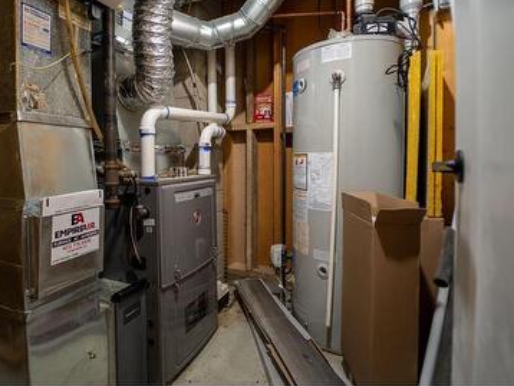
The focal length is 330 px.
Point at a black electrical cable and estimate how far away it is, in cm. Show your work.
Pixel: (407, 50)
Opposite edges: (404, 13), (404, 89)
Apparent size = 89 - 13 = 76 px
True size ≈ 32.7 cm
Distance from the camera = focal length · true size / apparent size = 330 · 32.7 / 76 = 142.0 cm
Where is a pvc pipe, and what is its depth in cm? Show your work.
Pixel: (333, 194)
Opposite edges: (328, 326), (339, 71)
Apparent size = √((339 - 328)² + (326 - 71)²) = 255 px
True size ≈ 111.5 cm
Distance from the camera = focal length · true size / apparent size = 330 · 111.5 / 255 = 144.3 cm
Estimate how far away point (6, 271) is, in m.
0.98
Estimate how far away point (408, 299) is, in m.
0.85
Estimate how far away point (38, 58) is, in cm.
104.4
